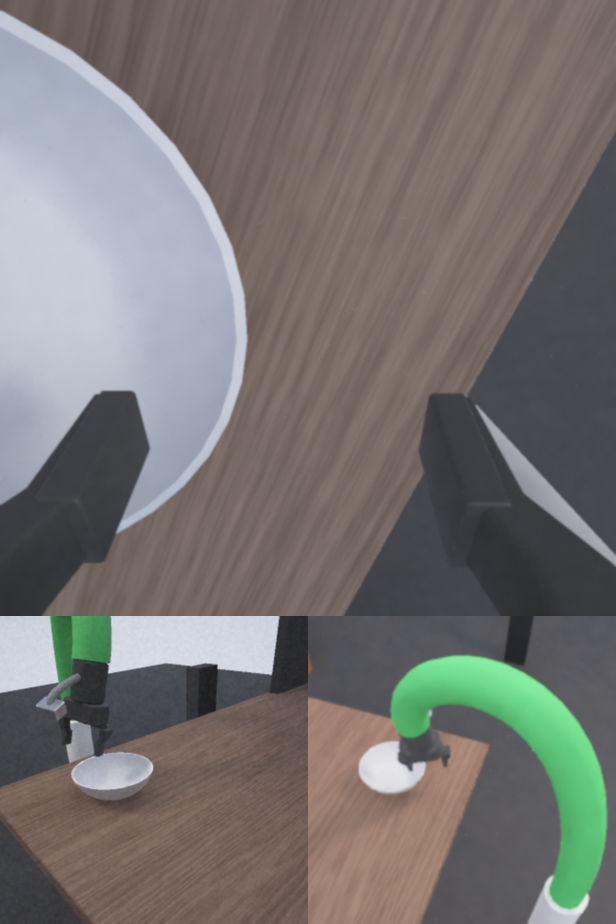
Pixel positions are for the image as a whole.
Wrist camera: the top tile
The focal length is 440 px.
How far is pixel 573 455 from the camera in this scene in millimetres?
1112

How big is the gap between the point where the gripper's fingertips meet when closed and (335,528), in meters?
0.141

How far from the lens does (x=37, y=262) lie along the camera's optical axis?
153 mm

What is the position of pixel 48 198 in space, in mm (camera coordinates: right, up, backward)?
(-87, 37, -147)

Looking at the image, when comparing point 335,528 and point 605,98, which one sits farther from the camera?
point 335,528

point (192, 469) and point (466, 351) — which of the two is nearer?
point (192, 469)

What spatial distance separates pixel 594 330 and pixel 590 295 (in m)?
0.092

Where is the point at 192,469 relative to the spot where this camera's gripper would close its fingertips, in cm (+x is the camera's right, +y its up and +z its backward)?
(-3.0, -2.1, -2.5)

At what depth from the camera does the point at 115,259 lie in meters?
0.157

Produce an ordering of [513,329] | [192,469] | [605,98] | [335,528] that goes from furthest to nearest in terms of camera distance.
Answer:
1. [513,329]
2. [335,528]
3. [605,98]
4. [192,469]

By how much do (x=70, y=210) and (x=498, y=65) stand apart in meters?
0.160

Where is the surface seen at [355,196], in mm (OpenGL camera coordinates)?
(18, 43, -167)

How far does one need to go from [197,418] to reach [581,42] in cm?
19.2

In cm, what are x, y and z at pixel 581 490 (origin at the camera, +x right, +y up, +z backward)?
(72.7, -48.4, -116.2)

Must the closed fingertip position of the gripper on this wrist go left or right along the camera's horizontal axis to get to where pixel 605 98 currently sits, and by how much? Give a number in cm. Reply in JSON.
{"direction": "right", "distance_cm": 12.1}

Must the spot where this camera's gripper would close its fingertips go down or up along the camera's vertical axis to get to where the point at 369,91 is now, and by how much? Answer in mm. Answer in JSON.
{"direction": "up", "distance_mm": 107}

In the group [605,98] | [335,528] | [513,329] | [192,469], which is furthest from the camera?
[513,329]

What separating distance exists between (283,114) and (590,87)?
0.118 metres

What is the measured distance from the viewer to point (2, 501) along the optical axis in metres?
0.152

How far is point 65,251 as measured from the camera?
0.154m

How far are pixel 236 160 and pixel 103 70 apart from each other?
0.161 feet

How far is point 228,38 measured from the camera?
0.142 m

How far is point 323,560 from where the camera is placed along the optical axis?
231 millimetres

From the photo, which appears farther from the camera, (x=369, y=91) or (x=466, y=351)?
(x=466, y=351)

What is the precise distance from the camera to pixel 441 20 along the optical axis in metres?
0.150

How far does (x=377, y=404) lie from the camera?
7.95 inches

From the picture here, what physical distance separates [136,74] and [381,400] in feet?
0.526
